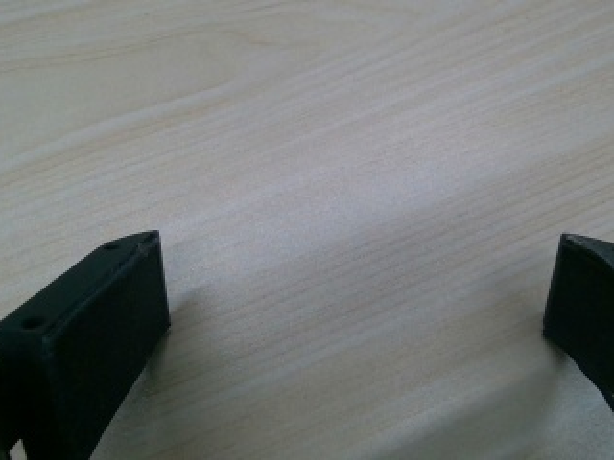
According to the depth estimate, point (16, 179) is 11.8 centimeters from the camera.
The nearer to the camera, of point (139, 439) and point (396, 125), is point (139, 439).
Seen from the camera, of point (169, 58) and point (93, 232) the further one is point (169, 58).
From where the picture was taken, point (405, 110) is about 12.5 centimeters away.
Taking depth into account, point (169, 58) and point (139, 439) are 11.4 centimeters apart.
